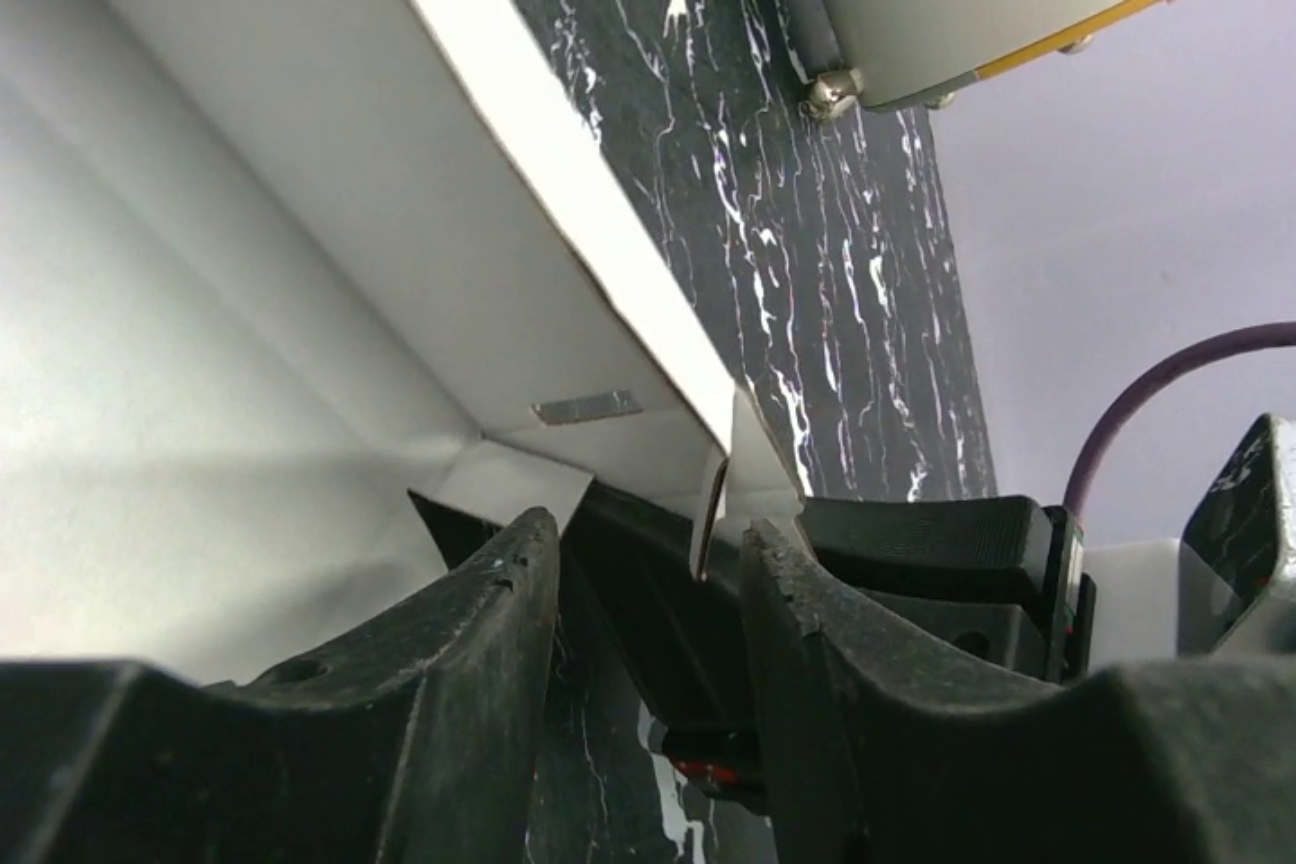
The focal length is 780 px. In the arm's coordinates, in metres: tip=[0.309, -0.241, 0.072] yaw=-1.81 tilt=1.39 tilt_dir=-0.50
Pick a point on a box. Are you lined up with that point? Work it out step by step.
Box: at (269, 270)
Spot straight below the gripper: (441, 568)
Error right in the image ≈ -0.053 m
Error up in the image ≈ 0.052 m
Image right, in the arm's axes = (cos(yaw), sin(yaw)) = (cos(-1.81), sin(-1.81)) = (-0.237, -0.972)
Image up, in the arm's axes = (-sin(yaw), cos(yaw)) = (0.972, -0.237)
Move = error right * image right + error up * image up = -0.053 * (-0.237, -0.972) + 0.052 * (0.972, -0.237) = (0.063, 0.039) m
Target = tip + move = (0.309, -0.241) + (0.063, 0.039) = (0.372, -0.202) m
Length of the move = sqrt(0.063^2 + 0.039^2) = 0.074 m
Lined up (within 0.02 m)? 0.074 >= 0.02, so no
